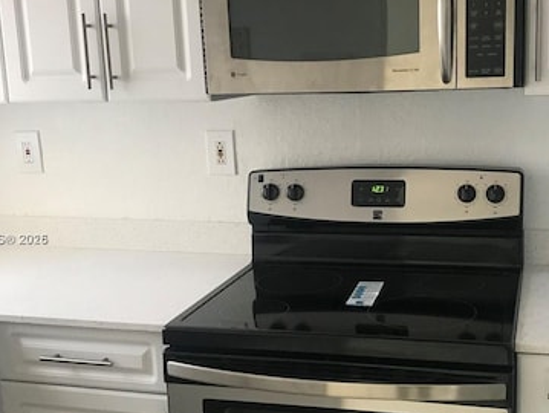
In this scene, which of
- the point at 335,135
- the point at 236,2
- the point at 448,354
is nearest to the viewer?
the point at 448,354

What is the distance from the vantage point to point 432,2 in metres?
1.76

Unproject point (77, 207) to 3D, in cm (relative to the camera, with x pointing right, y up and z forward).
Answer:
(-61, 0, 260)

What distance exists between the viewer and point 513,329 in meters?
1.66

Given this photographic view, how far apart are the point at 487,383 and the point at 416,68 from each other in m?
0.70

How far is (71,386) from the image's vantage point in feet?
6.55

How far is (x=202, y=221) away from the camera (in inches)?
96.5

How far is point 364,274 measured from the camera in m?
2.13

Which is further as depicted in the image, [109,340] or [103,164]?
[103,164]

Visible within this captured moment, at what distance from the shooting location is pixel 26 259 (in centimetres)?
251

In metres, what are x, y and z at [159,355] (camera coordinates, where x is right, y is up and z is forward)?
(-0.26, -0.34, 1.90)

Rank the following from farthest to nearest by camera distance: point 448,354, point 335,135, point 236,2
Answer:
point 335,135, point 236,2, point 448,354

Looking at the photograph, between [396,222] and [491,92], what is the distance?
42 cm

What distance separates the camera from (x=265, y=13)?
6.25ft

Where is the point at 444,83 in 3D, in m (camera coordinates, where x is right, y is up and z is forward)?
(0.37, 0.27, 1.79)

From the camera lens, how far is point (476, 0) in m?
1.74

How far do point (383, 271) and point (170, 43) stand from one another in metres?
0.79

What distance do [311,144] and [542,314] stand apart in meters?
0.84

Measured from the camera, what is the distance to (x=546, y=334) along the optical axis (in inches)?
64.3

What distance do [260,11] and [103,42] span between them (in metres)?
0.43

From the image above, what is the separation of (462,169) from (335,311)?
536 mm

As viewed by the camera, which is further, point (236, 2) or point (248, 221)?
point (248, 221)

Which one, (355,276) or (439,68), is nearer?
(439,68)
